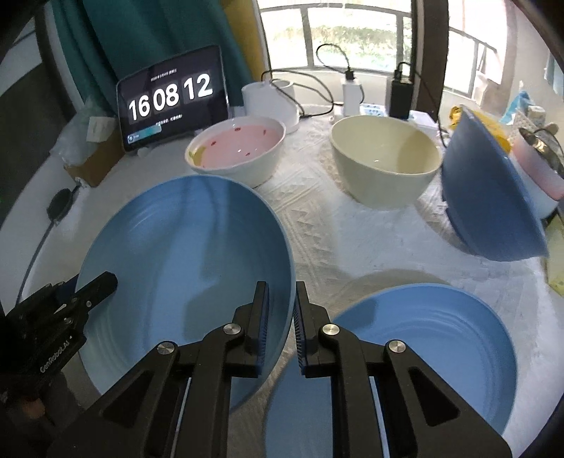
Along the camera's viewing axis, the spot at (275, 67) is 154.2cm out.
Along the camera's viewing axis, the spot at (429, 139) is 18.1cm out.
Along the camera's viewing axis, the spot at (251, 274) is 14.1cm out.
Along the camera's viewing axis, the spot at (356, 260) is 18.6cm out.
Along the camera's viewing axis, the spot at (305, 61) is 142.4cm out.
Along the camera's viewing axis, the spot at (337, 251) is 19.4cm out.
